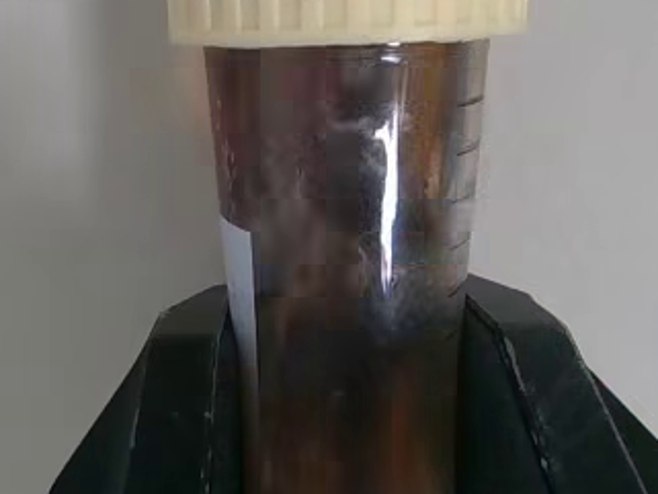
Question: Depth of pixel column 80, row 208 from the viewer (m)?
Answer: 0.106

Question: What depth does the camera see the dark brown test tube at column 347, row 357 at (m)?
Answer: 0.077

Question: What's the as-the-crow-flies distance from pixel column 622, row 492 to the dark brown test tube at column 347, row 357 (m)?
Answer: 0.026

